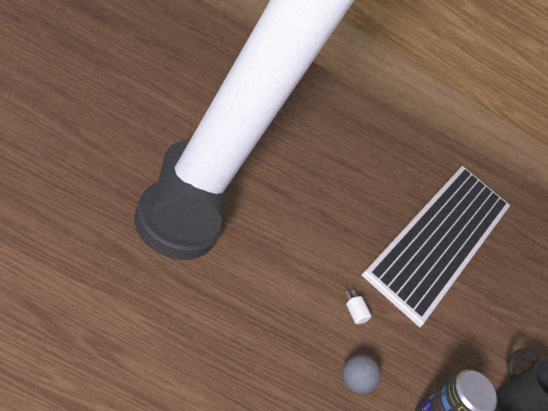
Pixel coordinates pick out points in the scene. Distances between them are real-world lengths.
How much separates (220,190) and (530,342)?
0.648 meters

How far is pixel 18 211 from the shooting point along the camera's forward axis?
0.968 m

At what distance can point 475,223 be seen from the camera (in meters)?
1.316

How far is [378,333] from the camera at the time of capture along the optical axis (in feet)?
3.536

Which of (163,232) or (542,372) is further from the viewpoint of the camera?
(542,372)

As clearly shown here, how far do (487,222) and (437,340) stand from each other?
0.331 meters

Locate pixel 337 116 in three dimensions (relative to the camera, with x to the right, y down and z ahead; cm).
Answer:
(13.3, -18.5, 138.9)

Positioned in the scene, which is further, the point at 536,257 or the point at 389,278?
the point at 536,257

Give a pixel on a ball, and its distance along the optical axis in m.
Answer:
(361, 374), 0.955 m

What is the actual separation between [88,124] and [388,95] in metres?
1.932

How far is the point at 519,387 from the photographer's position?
3.406ft

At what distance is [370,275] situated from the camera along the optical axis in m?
1.130

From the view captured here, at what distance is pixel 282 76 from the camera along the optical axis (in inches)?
30.60

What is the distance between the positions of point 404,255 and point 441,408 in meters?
0.314

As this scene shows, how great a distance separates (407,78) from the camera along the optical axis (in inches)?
117.51

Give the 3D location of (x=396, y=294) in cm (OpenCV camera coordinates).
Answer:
(20.7, 15.0, 112.5)

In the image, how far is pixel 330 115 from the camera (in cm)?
138.3

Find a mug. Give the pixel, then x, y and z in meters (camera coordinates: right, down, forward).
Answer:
(525, 385), at (0.389, 0.279, 1.027)

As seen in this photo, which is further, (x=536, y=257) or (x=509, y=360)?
(x=536, y=257)
